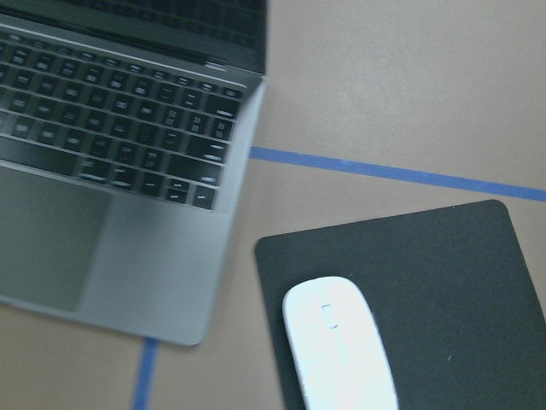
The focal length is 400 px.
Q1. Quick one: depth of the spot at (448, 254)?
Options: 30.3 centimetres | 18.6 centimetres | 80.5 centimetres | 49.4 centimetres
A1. 30.3 centimetres

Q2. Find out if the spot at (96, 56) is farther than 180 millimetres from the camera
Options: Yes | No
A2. Yes

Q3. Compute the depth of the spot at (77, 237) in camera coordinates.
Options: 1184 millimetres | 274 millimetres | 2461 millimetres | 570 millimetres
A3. 274 millimetres

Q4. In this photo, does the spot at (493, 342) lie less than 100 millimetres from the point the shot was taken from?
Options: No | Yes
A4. No

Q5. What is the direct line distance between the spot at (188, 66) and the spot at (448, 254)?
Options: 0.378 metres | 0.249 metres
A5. 0.249 metres

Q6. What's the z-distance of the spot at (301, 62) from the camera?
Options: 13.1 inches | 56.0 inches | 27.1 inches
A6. 13.1 inches

